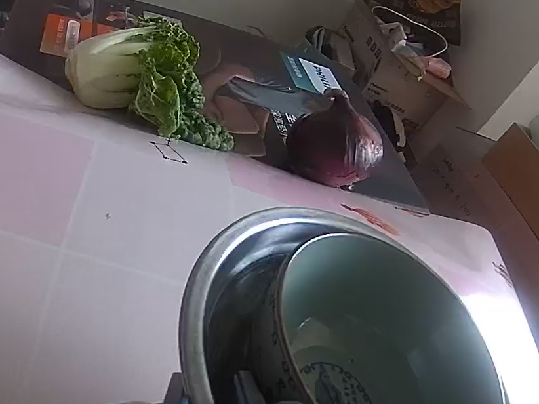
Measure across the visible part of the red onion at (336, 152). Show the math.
Real size ≈ 8.8 cm
Opposite edges: (305, 115), (361, 180)
Size in pixels = √((361 − 305)² + (180 − 115)²) = 86 px
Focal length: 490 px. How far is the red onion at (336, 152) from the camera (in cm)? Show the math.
Depth = focal length × real size / size in pixels = 490 × 8.8 / 86 = 50.1 cm
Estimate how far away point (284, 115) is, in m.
0.586
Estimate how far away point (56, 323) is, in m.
0.242
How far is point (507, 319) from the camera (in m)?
0.434
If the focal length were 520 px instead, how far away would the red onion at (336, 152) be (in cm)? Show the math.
Depth = focal length × real size / size in pixels = 520 × 8.8 / 86 = 53.2 cm
